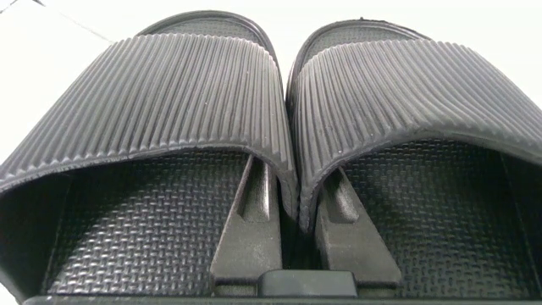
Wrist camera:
Assess if the spot at pixel (489, 30) is at a larger distance from the camera than the spot at pixel (197, 182). True or false? Answer: true
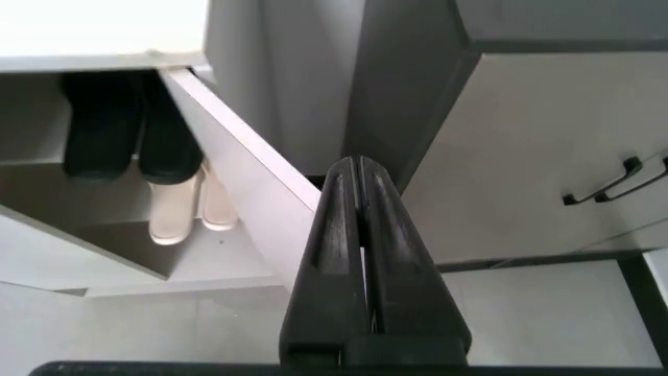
Assess if the spot at pixel (37, 149) is at a larger distance from the camera than the spot at pixel (242, 324). True or false? Answer: false
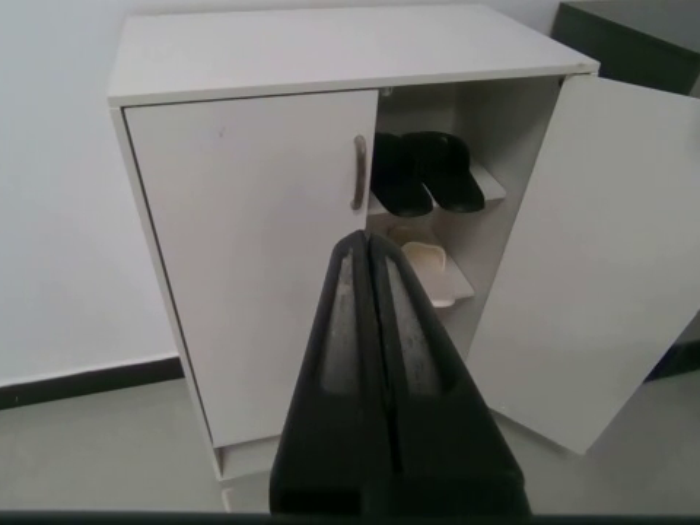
Assess if the spot at pixel (541, 254) is at a larger distance from the camera than the cabinet at (244, 263). True or false? Answer: true
